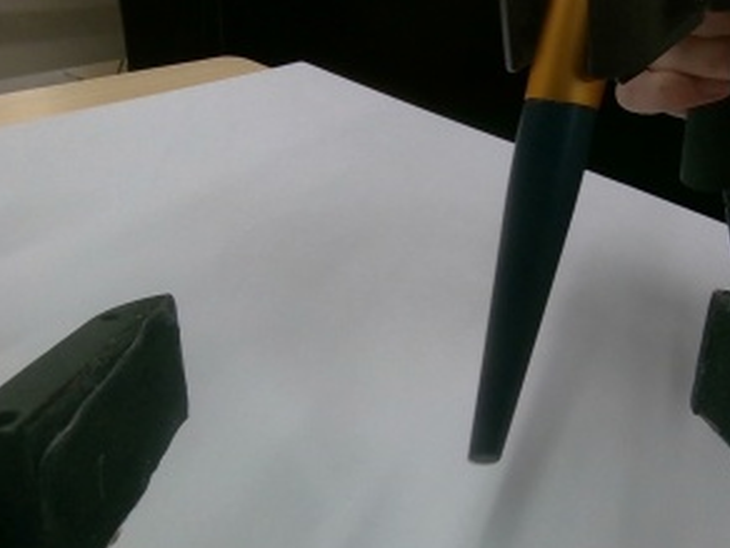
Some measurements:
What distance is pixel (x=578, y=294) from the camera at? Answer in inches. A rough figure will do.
about 14 in
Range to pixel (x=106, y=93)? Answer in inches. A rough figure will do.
about 20 in
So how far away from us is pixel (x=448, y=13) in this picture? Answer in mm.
about 982 mm
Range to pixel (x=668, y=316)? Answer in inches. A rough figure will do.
about 13 in
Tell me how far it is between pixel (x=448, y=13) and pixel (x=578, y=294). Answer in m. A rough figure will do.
about 0.80 m
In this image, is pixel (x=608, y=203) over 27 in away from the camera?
no
